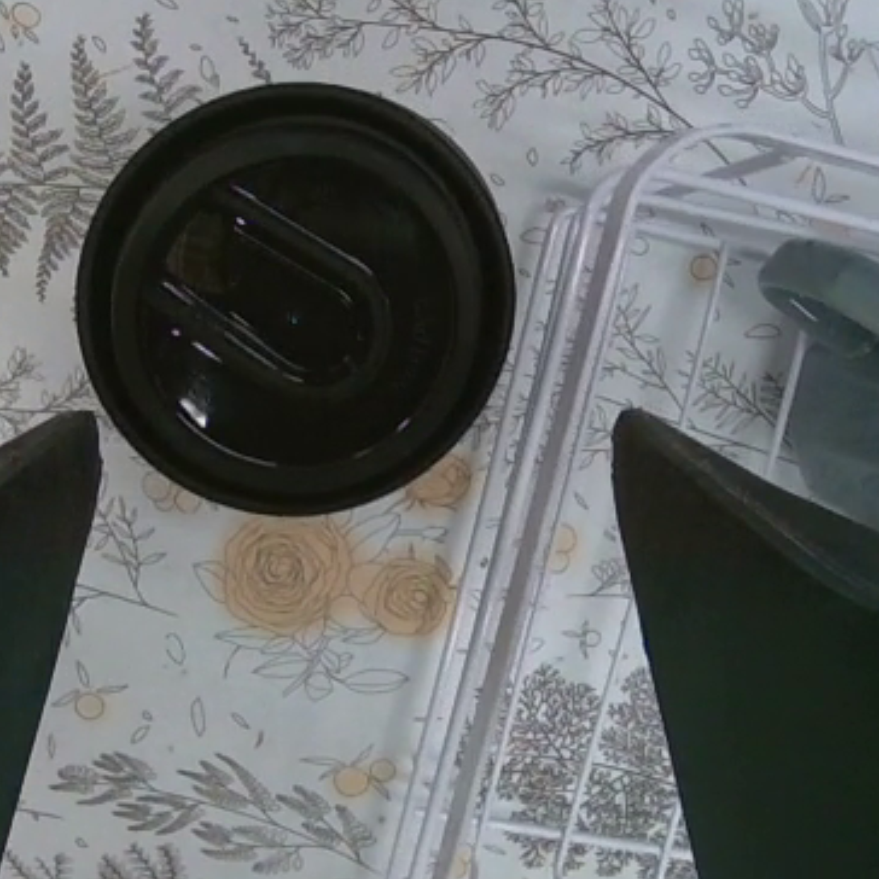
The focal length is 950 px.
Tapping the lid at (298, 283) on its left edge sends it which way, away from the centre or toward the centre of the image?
toward the centre
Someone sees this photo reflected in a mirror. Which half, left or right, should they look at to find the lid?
right
